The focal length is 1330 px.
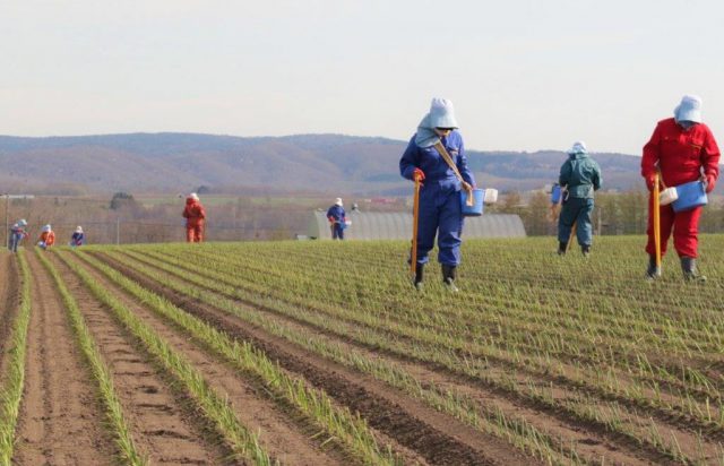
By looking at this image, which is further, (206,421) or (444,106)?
(444,106)

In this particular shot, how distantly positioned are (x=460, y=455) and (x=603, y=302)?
6152 mm

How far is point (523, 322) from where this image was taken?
1045cm

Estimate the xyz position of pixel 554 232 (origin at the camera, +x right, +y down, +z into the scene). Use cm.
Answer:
(886, -3, 6103)

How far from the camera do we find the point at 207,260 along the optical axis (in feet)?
69.4

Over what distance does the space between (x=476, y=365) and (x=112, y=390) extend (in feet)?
7.35

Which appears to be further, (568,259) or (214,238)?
(214,238)

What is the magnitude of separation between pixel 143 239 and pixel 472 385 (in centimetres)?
6655

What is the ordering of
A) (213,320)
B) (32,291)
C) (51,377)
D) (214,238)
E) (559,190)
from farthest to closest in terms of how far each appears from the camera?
(214,238) > (559,190) > (32,291) > (213,320) > (51,377)

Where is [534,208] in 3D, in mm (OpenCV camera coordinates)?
(8408, -1185, 64750)

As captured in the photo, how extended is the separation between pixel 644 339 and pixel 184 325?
13.2 feet

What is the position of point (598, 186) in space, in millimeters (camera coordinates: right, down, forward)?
(3674, -728, 20594)

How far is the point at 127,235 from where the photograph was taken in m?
75.5

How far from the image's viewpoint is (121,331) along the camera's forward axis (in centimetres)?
1091

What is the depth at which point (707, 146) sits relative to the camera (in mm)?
13773

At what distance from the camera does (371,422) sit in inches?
264

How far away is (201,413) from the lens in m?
6.96

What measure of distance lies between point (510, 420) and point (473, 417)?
0.18 m

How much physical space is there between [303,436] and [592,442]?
138 centimetres

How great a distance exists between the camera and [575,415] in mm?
6594

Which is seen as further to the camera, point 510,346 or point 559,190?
point 559,190

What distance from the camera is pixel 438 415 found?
670cm

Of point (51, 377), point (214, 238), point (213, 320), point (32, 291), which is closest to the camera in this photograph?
point (51, 377)
